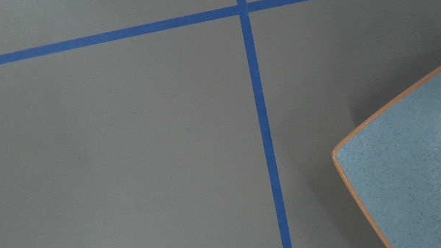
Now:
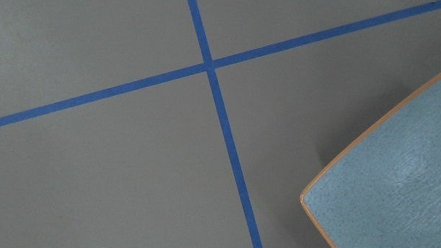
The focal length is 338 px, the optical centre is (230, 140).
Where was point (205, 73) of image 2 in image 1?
[237, 16]
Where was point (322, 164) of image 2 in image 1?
[355, 123]
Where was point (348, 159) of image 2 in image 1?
[387, 117]
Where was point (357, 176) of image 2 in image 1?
[394, 137]
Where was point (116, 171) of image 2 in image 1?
[138, 115]
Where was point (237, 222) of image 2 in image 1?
[260, 176]
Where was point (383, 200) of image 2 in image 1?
[418, 164]
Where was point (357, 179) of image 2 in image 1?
[394, 139]
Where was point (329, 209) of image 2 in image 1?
[360, 168]
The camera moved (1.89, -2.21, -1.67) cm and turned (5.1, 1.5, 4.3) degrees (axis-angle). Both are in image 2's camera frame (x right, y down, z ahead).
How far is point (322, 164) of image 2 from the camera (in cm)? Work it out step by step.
Match in image 1: (355, 123)
Lens distortion: small
With the camera's turn undone = (355, 123) rotated by (-5.1, -1.5, -4.3) degrees = (344, 144)
Parallax in x = 344 − 322 = 22 px
Pixels from centre = 344 − 230 = 114 px
Depth = (focal length × move right − pixels from centre × move ahead) ÷ parallax = (338 × 1.89 − 114 × (-1.67)) ÷ 22 = (638.82 − (-190.38)) ÷ 22 = 829.2 ÷ 22 = 37.7 cm
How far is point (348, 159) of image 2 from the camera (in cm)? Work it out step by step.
Match in image 1: (387, 117)
Lens distortion: small
With the camera's turn undone = (387, 117) rotated by (-5.1, -1.5, -4.3) degrees = (375, 136)
Parallax in x = 375 − 348 = 27 px
Pixels from centre = 375 − 230 = 145 px
Depth = (focal length × move right − pixels from centre × move ahead) ÷ parallax = (338 × 1.89 − 145 × (-1.67)) ÷ 27 = (638.82 − (-242.15)) ÷ 27 = 880.97 ÷ 27 = 32.6 cm
